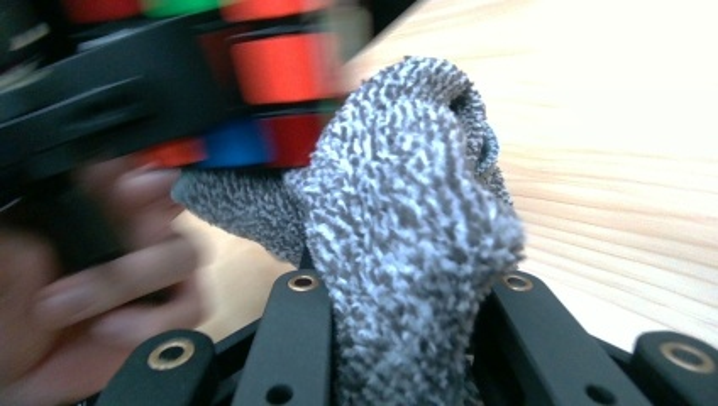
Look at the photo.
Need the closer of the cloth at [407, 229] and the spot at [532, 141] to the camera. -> the cloth at [407, 229]
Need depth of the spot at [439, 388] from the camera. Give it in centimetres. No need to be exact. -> about 6 cm
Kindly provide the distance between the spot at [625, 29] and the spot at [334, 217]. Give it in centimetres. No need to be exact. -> about 29 cm
